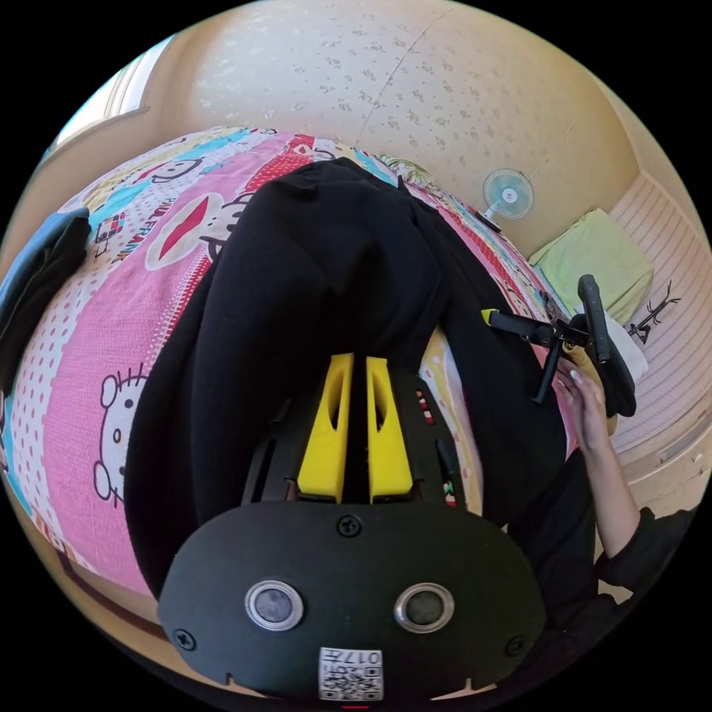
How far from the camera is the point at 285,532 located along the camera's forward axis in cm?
4.4

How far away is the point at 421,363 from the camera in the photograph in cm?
22.8

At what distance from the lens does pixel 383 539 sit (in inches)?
1.71

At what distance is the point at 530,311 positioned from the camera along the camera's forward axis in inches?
23.86

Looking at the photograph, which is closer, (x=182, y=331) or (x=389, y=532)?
(x=389, y=532)

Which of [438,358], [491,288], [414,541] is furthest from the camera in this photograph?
[491,288]

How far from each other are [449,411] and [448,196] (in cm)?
185.6

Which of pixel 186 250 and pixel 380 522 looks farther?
pixel 186 250

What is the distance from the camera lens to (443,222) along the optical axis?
620 millimetres

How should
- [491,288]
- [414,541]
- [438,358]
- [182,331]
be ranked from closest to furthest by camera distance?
[414,541], [182,331], [438,358], [491,288]

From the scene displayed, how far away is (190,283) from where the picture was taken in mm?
159

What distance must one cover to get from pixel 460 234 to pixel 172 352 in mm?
916

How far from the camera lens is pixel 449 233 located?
0.567 meters

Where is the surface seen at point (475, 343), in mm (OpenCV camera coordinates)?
(151, -27, 250)

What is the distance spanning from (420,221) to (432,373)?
0.301 metres

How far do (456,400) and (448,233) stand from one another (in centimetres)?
58.9

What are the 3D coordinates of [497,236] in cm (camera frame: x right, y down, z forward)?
(107.1, -99.4, 124.1)

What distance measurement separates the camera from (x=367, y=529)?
46mm

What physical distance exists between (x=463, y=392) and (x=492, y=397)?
40mm

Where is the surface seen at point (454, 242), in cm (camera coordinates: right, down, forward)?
(28.6, -36.8, 53.4)

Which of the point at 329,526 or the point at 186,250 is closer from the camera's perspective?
the point at 329,526

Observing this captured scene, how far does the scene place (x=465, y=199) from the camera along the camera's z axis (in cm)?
142.9

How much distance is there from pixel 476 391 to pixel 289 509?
0.237 metres
